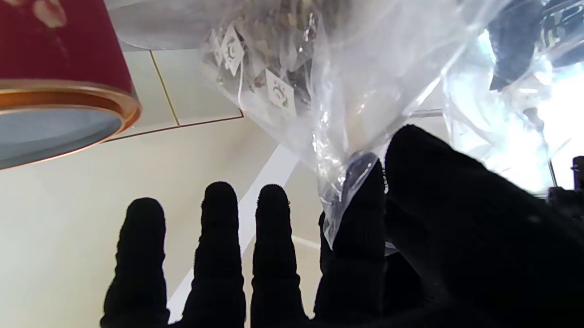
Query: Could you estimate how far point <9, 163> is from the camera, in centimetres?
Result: Around 14.4 cm.
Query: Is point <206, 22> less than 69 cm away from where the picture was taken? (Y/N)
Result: Y.
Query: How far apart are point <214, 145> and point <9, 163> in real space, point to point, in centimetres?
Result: My estimate is 29.6 cm.
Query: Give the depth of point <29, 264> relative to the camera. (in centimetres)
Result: Close to 29.1 cm.
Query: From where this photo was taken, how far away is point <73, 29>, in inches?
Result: Maybe 3.7 in.
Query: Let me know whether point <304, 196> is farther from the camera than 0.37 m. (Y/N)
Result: Y.
